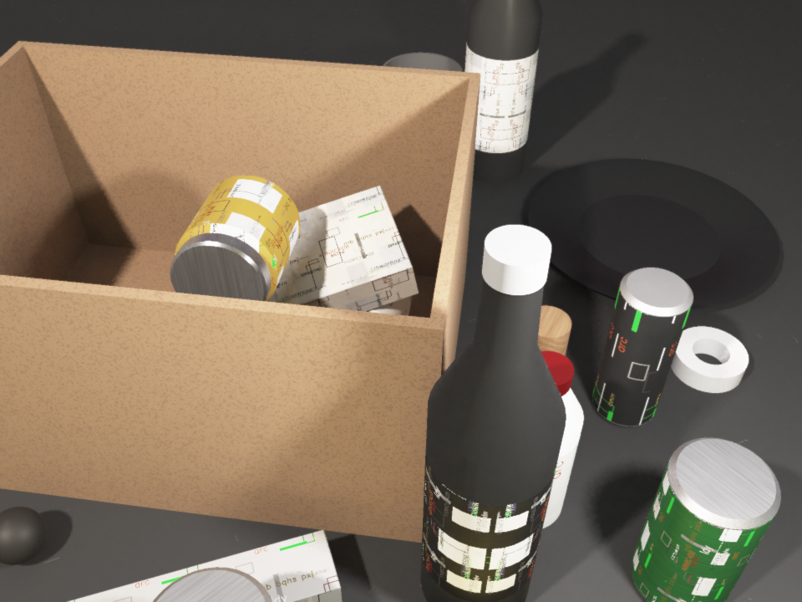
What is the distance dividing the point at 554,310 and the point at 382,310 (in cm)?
15.7

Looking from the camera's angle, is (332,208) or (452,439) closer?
(452,439)

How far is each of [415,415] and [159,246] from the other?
1.442ft

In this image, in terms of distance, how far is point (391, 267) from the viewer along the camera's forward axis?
2.091 feet

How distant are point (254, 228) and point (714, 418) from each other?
0.41 m

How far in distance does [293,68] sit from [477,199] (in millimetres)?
303

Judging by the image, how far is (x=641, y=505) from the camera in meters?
0.61

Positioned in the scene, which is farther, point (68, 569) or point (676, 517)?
point (68, 569)

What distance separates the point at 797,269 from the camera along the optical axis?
816 mm

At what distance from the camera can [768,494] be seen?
47.7 centimetres

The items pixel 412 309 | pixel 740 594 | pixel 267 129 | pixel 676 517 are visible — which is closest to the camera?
pixel 676 517

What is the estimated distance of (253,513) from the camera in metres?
0.59

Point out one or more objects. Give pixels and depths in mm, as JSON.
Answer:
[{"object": "jar", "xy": [237, 241], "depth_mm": 555}]

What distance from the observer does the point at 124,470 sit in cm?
57.9

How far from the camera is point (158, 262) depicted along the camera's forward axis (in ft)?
2.68

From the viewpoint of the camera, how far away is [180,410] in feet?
1.71

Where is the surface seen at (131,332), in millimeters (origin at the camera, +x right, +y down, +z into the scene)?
(-159, 19, 476)

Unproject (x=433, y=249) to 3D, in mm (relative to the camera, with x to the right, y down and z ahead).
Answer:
(32, -50, 777)
